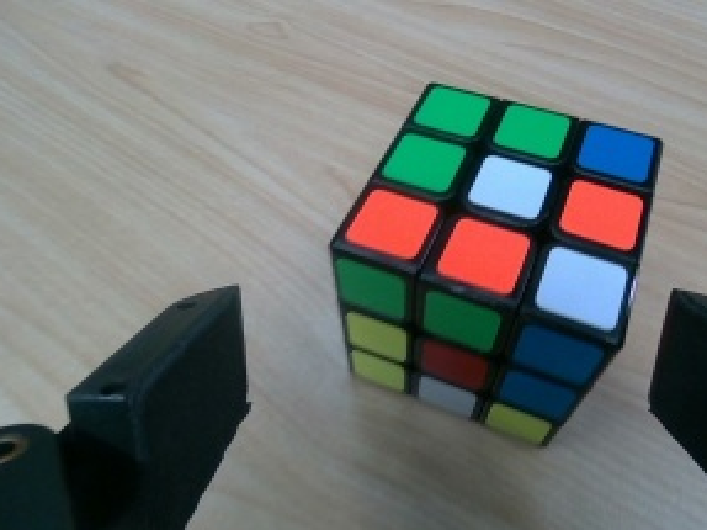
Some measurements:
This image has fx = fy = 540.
### Does the puzzle cube at column 491, row 262 surpass 25 millimetres in width?
Yes

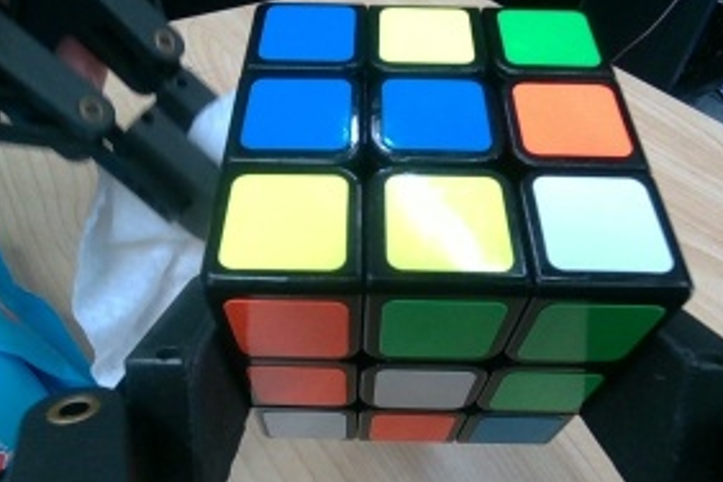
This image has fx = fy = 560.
### Does the cube at column 426, row 216 surpass 30 millimetres in width?
Yes

